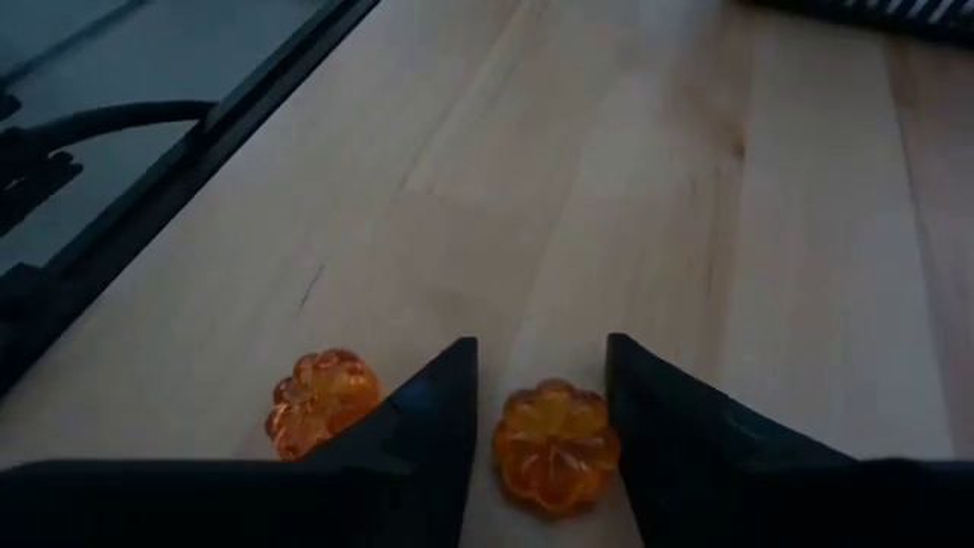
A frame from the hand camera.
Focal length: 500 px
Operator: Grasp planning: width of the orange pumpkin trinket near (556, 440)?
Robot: about 0.9 in
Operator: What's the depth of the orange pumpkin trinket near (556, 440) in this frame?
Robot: about 3.6 in
